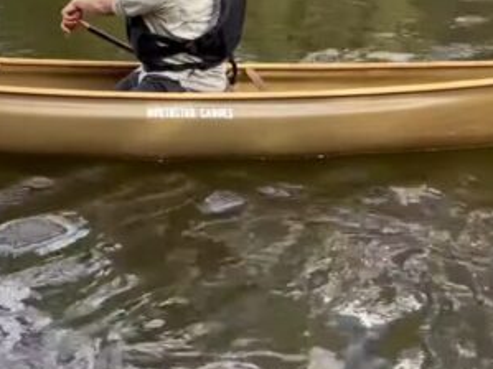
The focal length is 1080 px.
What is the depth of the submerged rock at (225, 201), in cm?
534.4
